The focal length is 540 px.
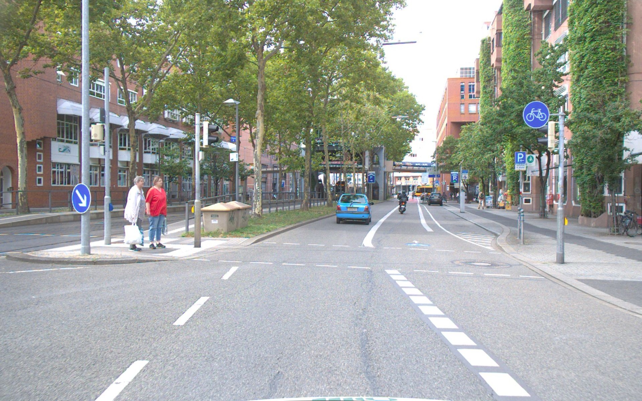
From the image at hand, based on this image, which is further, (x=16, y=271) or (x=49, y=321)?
(x=16, y=271)

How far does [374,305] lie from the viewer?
24.4 feet

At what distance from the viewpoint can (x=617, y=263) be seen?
12249 mm

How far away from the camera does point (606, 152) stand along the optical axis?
20432 mm

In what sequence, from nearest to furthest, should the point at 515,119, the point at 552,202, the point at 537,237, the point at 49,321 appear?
the point at 49,321 → the point at 537,237 → the point at 515,119 → the point at 552,202

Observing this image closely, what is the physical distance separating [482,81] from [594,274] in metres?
57.2

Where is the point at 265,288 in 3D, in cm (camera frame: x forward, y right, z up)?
(845, -95, -137)

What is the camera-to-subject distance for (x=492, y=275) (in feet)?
34.5

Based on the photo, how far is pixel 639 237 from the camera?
19.3 metres

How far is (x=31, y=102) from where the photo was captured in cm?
4486

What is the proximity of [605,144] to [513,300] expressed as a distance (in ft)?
51.2

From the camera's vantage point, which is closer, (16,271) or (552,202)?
(16,271)

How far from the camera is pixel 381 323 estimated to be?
21.0 ft

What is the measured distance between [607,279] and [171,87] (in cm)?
3685

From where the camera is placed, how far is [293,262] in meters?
11.8

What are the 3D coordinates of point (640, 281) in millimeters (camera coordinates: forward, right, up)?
(9900, 5765, -1475)

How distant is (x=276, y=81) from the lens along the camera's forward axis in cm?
4238

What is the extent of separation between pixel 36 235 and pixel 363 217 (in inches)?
516

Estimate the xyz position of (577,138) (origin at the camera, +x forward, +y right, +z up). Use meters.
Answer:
(20.23, 9.42, 2.08)

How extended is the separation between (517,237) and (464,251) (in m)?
4.64

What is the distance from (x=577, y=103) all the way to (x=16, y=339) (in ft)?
87.4

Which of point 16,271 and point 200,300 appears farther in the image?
point 16,271

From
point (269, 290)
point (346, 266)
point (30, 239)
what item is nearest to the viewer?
point (269, 290)
